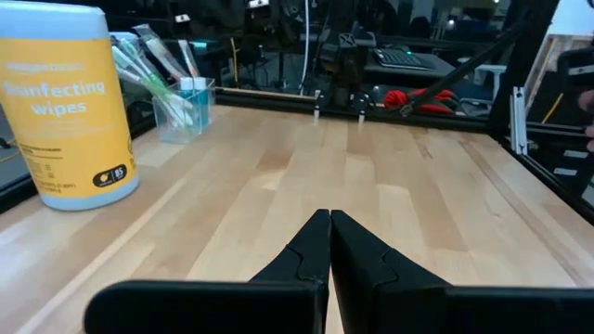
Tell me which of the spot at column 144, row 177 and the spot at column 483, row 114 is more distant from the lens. The more distant is the spot at column 483, row 114.
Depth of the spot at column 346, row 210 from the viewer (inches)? Close to 15 inches.
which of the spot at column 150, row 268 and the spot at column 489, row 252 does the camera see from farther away The spot at column 489, row 252 lies farther out.
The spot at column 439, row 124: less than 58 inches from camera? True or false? True.
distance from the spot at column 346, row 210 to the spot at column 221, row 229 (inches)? approx 6 inches
